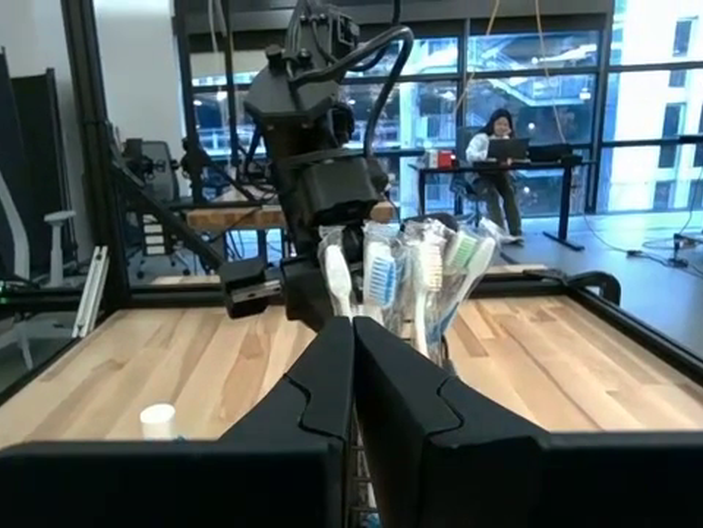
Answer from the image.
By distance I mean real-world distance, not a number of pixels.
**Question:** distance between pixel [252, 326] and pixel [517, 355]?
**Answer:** 0.348 metres.

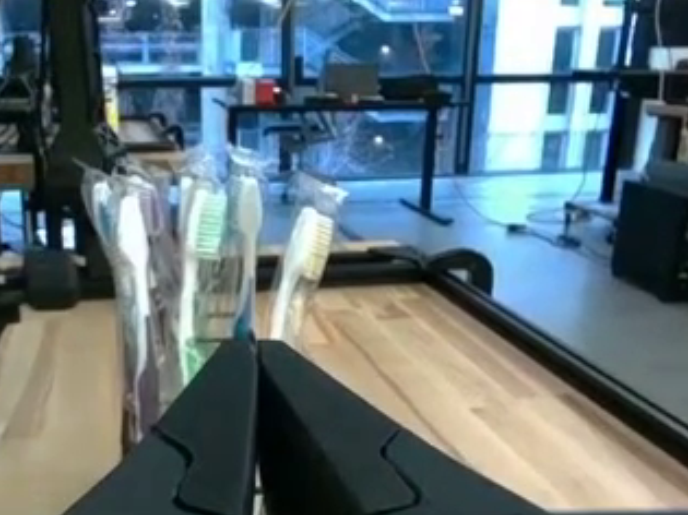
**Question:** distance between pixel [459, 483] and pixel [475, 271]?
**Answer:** 0.760 metres.

